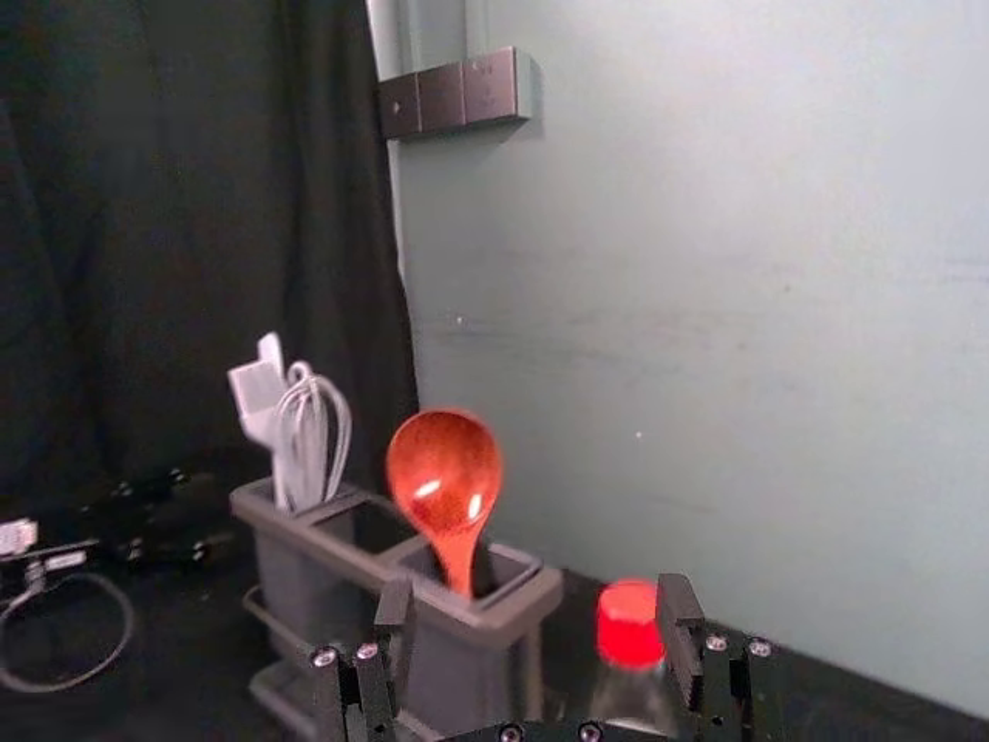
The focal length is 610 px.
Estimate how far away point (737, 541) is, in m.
0.793
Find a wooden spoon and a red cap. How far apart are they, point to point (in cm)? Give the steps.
Wooden spoon: pixel (444, 455), depth ≈ 33.9 cm
Red cap: pixel (629, 642), depth ≈ 25.0 cm
Difference across the image ≈ 10.6 cm
Depth difference = 33.9 - 25.0 = 8.9 cm
Total distance = √(difference across the image² + depth difference²) = √(10.6² + 8.9²) = 13.8 cm
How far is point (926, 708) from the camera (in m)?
0.412
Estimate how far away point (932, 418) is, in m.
0.635
